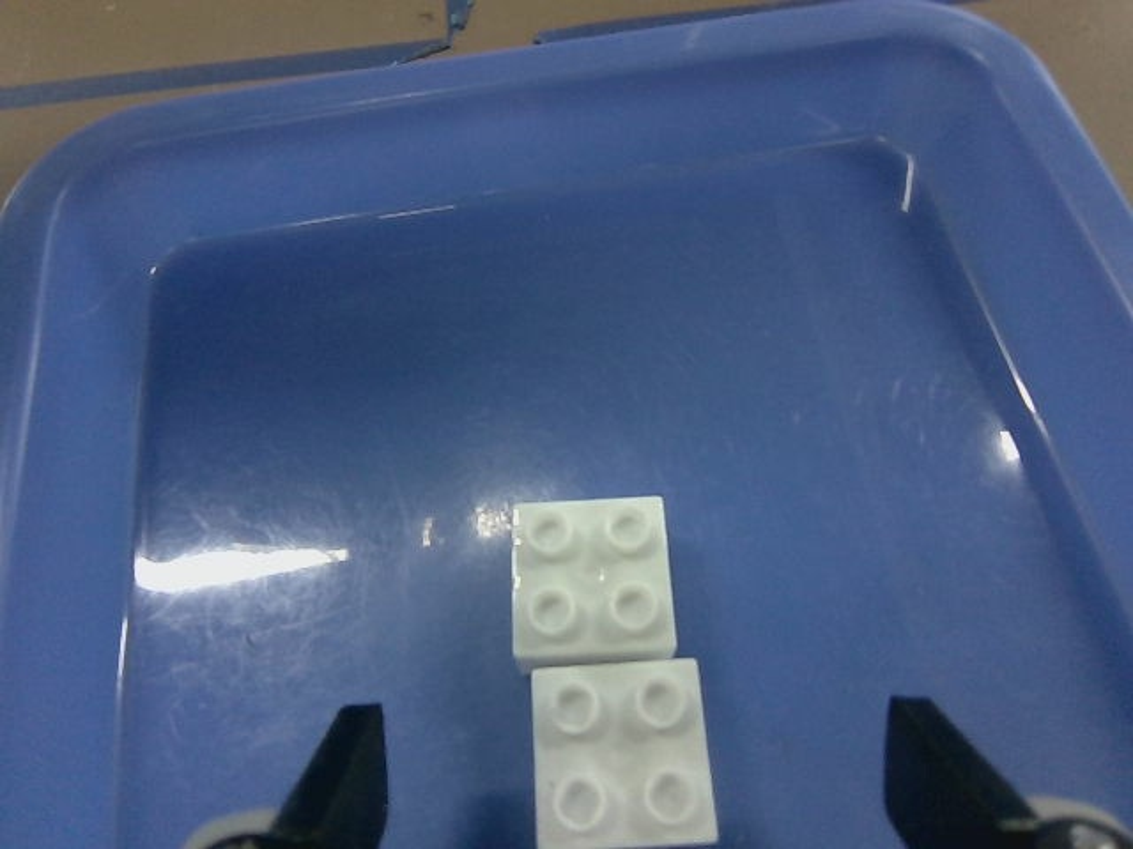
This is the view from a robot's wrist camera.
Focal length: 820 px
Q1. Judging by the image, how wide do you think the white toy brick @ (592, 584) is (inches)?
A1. 1.2

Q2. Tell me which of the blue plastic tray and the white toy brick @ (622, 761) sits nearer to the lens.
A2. white toy brick

